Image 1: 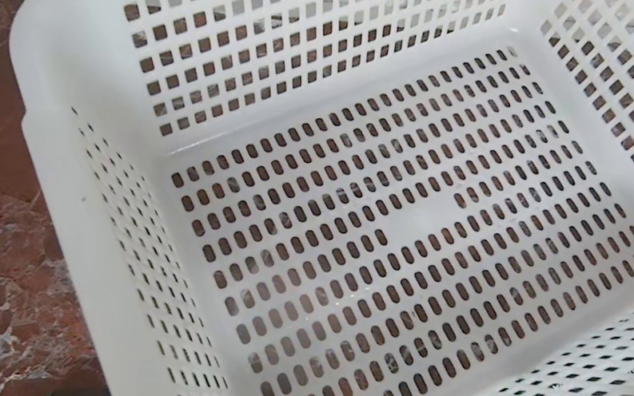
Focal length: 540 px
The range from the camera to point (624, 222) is 33.9 centimetres.
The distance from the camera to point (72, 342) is 27.6 centimetres.
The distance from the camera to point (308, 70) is 33.3 centimetres.
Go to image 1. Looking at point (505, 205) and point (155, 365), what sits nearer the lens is point (155, 365).
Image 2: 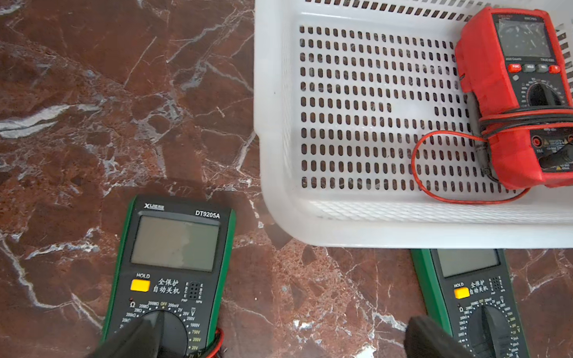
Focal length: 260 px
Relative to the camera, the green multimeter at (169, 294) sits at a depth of 19.7 centimetres.
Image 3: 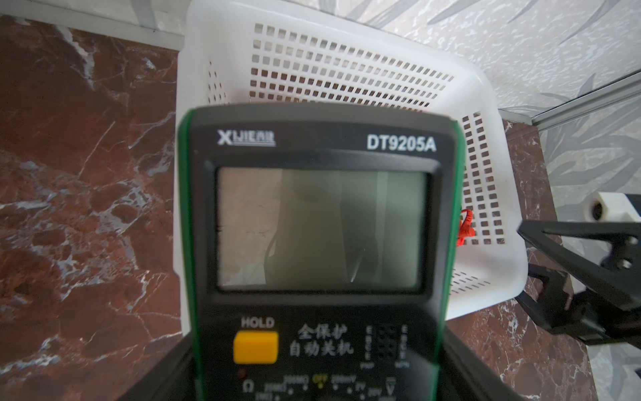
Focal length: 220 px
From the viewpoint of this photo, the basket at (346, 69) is 25.2 centimetres away.
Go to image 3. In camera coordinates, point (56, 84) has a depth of 21.1 centimetres.
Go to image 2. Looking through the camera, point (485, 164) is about 28.7 centimetres away.
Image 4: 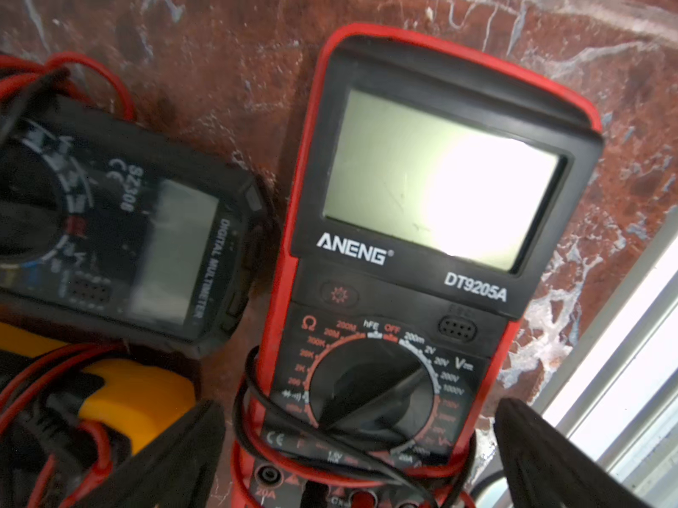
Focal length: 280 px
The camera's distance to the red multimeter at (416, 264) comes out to 8.8 centimetres.
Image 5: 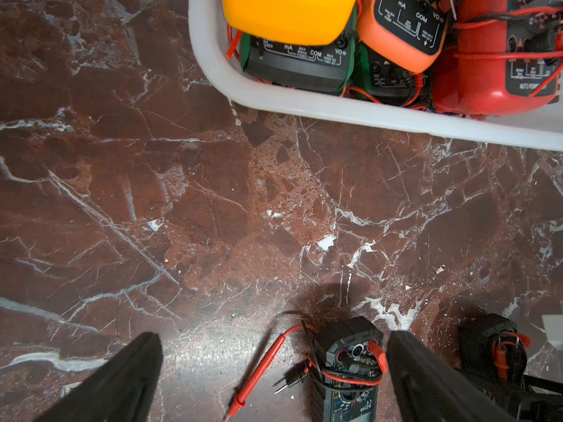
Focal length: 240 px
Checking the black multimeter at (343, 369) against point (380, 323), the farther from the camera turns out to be point (380, 323).
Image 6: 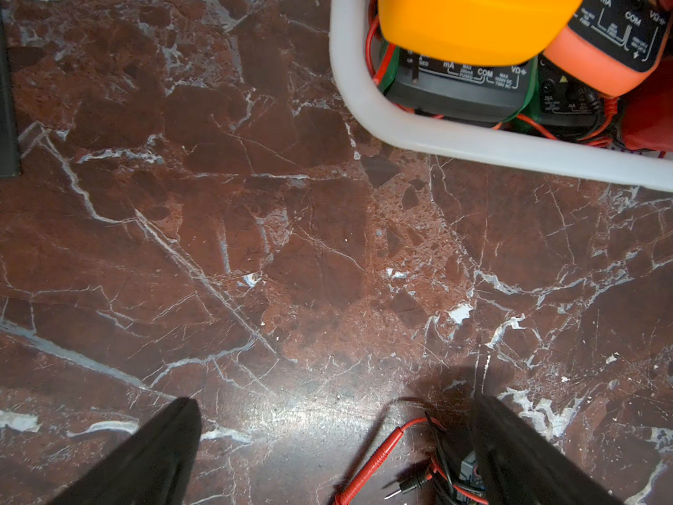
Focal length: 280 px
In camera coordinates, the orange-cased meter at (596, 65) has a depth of 16.2 centimetres.
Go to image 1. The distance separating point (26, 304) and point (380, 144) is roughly 22.0 centimetres.
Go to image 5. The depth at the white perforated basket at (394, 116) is 15.5 centimetres.
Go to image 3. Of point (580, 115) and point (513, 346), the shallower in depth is point (513, 346).
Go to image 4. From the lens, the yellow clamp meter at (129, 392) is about 11.7 centimetres away.
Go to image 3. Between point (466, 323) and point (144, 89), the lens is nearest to point (144, 89).
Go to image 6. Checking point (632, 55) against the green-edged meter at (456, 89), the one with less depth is the green-edged meter at (456, 89).
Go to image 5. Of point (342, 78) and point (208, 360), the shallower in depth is point (342, 78).
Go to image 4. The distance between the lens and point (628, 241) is 11.0 centimetres.
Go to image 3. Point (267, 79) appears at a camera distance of 24.4 centimetres.
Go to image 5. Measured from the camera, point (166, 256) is 21.6 centimetres away.
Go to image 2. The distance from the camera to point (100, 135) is 23.9 centimetres.
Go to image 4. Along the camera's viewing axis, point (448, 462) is 10.6 centimetres out.
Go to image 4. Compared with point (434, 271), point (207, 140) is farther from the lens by 3.0 centimetres.
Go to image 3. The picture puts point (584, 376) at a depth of 43.7 centimetres.
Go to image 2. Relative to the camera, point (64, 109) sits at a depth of 23.7 centimetres.
